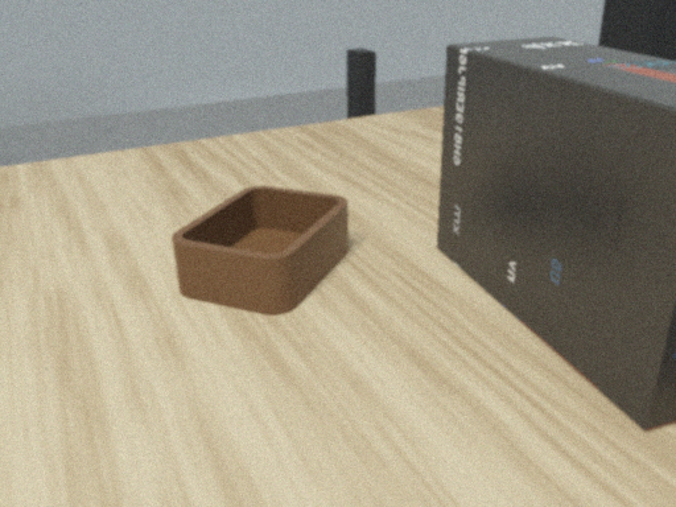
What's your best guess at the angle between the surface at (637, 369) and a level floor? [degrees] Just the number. 90
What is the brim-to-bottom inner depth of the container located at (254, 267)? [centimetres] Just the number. 2.0
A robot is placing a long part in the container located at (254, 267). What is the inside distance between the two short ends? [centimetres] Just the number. 6.3
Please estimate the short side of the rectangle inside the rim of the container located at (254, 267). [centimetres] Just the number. 4.5
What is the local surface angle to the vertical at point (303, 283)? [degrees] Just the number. 0
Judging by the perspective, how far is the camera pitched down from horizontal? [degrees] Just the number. 26
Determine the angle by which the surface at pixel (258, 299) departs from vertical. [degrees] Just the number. 0
